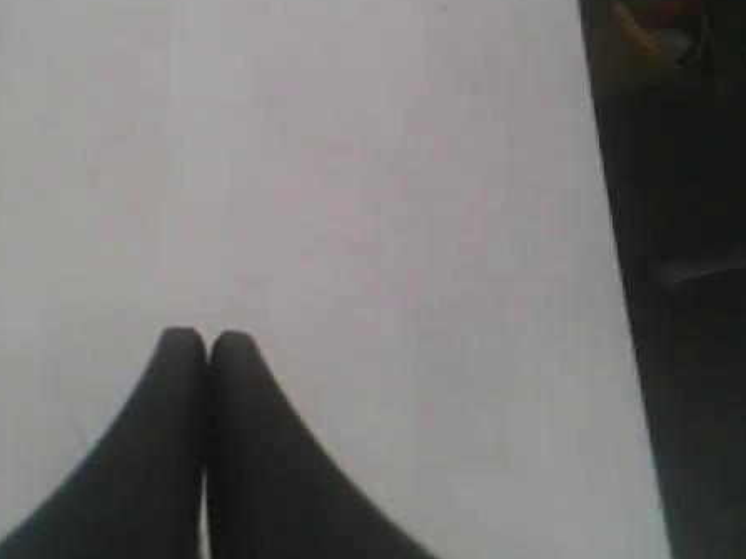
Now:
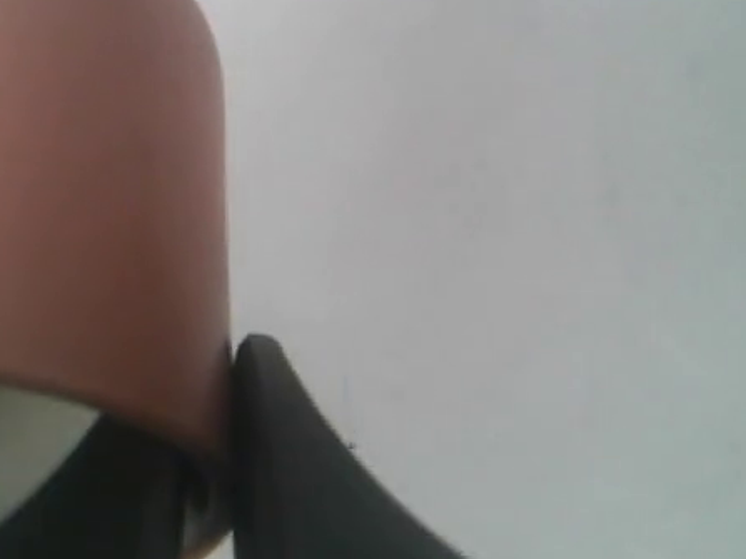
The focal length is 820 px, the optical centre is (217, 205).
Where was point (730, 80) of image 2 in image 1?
out of view
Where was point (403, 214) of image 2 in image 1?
[59, 186]
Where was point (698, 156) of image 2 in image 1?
[332, 49]
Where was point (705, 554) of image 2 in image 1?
[485, 434]
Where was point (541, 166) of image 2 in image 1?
[187, 98]
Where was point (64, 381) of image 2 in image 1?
out of view
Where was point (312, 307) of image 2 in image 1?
out of view
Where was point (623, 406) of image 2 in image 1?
[349, 309]
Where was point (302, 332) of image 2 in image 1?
out of view
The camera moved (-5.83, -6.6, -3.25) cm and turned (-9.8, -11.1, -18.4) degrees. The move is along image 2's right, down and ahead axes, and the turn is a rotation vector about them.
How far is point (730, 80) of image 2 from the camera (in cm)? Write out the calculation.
In image 1: out of view, so can't triangulate
Estimated depth ≈ 32.6 cm
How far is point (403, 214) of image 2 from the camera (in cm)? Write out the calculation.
In image 1: (59, 186)
Lens distortion: small
Corrected for the turn = (59, 186) rotated by (9.8, 11.1, 18.4) degrees = (252, 23)
Parallax in y = 23 − 214 = -191 px
Pixels from centre = 23 − 205 = -182 px
Depth = (focal length × move down − pixels from centre × move ahead) / parallax = (820 × (-6.6) − (-182) × (-3.25)) / (-191) = (-5412 − 591.5) / (-191) = -6003.5 / (-191) = 31.4 cm
